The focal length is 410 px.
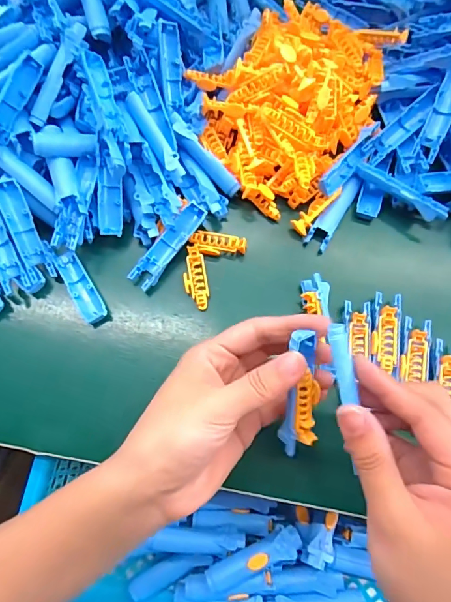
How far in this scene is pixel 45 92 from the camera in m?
0.31

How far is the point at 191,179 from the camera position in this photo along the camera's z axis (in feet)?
1.11

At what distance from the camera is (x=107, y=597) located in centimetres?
34.9

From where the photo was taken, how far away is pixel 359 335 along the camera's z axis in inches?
11.59

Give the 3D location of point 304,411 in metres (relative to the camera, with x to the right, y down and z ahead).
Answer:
(0.046, 0.065, 0.237)

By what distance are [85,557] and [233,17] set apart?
446mm

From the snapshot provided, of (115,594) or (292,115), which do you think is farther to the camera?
(115,594)

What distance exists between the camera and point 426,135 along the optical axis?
32.4 cm

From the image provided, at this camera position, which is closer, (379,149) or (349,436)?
(349,436)

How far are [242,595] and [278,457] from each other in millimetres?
121

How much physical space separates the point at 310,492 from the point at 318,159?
0.848ft

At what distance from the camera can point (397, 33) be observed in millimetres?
359

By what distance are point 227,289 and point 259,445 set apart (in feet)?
0.40

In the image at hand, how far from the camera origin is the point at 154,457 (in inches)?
7.85

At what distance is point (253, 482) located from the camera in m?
0.30

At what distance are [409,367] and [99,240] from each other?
0.836 ft

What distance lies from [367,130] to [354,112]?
0.02 m

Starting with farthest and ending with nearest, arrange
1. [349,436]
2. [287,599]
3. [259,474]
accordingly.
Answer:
[287,599] > [259,474] > [349,436]

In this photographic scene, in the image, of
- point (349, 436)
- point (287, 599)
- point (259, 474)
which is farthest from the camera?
point (287, 599)

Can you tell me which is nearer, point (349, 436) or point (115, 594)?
point (349, 436)

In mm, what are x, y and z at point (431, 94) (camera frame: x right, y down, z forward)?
(164, -164, 324)

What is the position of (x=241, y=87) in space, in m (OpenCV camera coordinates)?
(0.013, -0.170, 0.324)

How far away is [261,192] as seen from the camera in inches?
12.93
